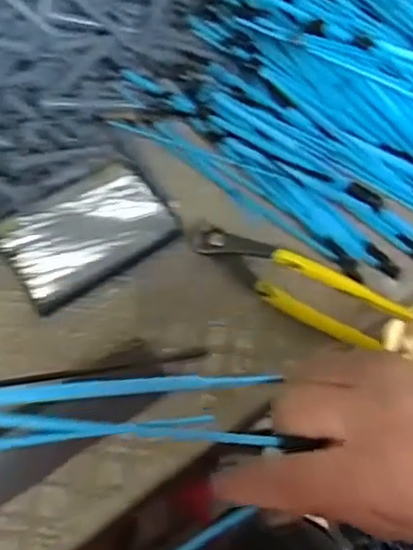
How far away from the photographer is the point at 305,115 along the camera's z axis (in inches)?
20.39

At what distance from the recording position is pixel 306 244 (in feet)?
1.517

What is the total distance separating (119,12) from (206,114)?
172 millimetres

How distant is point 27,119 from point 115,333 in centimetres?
22.8

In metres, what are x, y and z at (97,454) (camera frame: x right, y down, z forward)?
(-0.069, 0.114, 0.408)

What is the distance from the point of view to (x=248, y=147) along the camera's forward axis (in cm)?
51.6

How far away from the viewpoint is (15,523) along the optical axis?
1.256 feet

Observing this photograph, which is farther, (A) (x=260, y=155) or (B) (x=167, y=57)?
(B) (x=167, y=57)

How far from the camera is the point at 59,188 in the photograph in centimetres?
50.3

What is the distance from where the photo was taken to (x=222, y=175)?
0.508 m

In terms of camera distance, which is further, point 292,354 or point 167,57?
point 167,57

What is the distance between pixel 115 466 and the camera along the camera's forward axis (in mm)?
399

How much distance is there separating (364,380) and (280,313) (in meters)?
0.163

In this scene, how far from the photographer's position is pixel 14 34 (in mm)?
565

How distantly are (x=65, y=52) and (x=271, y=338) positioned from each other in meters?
0.333

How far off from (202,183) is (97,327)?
0.491 feet

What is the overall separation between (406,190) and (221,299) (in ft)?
0.567

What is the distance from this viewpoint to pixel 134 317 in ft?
1.479

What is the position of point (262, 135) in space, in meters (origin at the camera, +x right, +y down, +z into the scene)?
(0.048, -0.119, 0.511)

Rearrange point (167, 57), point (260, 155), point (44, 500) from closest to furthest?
point (44, 500) < point (260, 155) < point (167, 57)

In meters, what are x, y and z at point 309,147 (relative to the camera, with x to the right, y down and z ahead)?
(0.086, -0.107, 0.502)

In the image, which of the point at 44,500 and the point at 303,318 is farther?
the point at 303,318

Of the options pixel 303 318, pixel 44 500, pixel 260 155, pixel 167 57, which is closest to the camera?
pixel 44 500
